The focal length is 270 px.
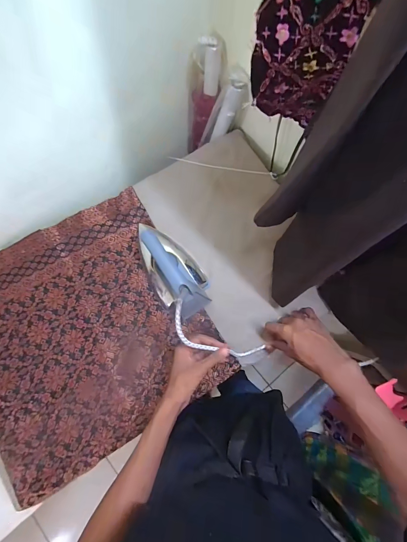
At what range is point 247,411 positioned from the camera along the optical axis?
50.4 centimetres

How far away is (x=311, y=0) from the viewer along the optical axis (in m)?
0.252

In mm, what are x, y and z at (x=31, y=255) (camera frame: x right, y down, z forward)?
(-393, -35, 627)

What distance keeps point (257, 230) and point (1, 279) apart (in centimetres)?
58.7

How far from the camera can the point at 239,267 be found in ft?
1.993

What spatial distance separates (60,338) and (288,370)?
1.128 meters

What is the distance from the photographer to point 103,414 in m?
0.544

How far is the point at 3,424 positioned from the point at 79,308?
0.878 ft

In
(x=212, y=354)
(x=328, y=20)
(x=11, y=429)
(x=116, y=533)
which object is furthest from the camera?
(x=11, y=429)

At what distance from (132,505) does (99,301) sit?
14.34 inches

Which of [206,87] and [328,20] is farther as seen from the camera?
[206,87]

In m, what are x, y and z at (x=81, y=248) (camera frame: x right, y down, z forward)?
(-0.278, -0.051, 0.625)

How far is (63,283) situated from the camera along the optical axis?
615mm

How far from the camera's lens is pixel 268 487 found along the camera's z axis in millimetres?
334

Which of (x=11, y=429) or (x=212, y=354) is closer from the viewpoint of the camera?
(x=212, y=354)

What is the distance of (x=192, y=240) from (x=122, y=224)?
0.536ft

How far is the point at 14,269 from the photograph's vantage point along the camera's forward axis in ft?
2.050

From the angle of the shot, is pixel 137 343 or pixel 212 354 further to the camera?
pixel 137 343

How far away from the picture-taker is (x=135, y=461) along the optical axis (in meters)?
0.399

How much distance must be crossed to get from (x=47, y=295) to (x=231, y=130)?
1.885 feet

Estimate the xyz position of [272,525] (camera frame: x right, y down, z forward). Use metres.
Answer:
(0.073, 0.270, 0.291)

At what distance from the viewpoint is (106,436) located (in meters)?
0.532

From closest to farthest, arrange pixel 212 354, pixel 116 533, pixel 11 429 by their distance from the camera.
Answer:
pixel 116 533 < pixel 212 354 < pixel 11 429
